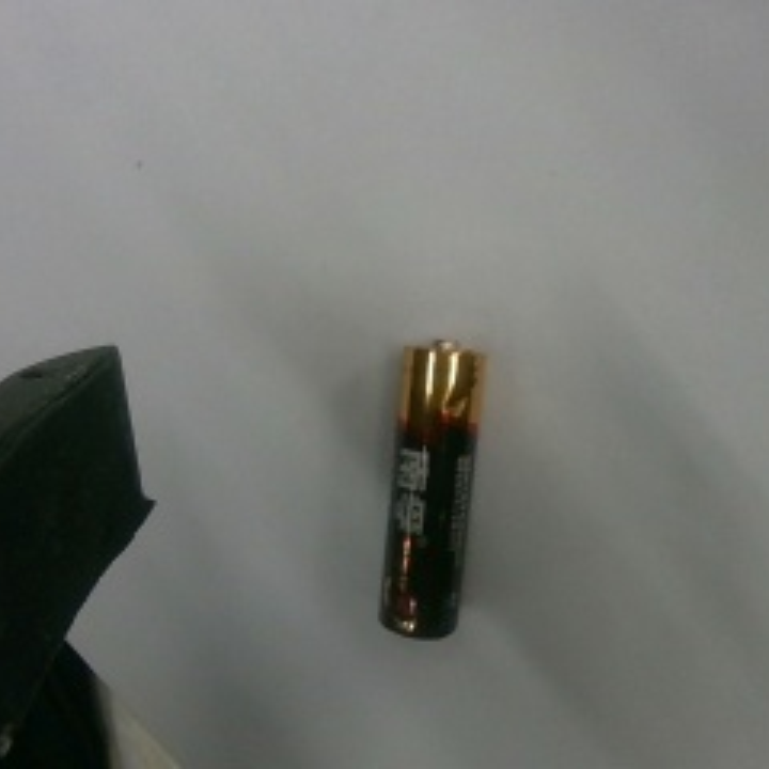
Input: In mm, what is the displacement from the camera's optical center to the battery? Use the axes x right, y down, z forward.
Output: (3, 18, 116)
